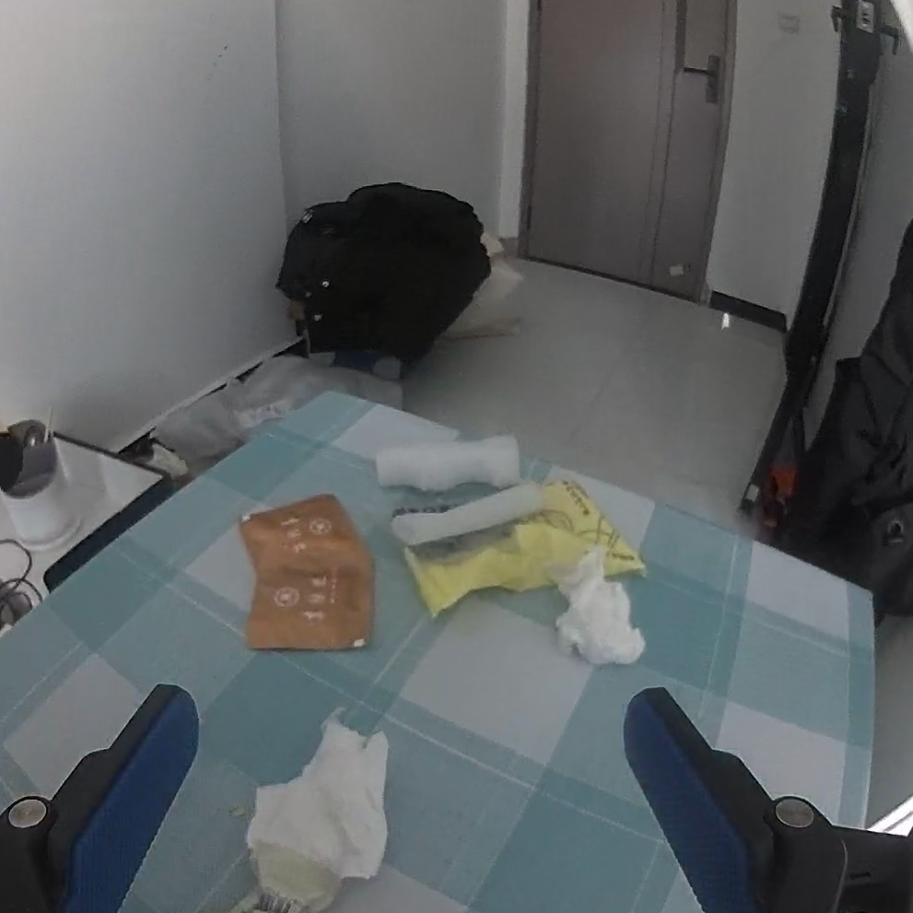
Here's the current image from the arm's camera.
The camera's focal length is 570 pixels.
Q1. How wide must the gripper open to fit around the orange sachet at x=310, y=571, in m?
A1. About 0.066 meters.

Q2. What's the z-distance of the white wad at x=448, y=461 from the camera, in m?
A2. I'd say 0.343 meters.

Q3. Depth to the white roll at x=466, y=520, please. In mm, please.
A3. It's 307 millimeters away.

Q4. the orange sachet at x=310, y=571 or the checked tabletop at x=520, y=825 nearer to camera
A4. Looks like the checked tabletop.

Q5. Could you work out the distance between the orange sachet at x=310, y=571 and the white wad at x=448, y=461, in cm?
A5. 10.8 centimeters or so.

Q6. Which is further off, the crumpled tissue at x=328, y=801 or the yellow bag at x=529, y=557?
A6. The yellow bag, it's more distant.

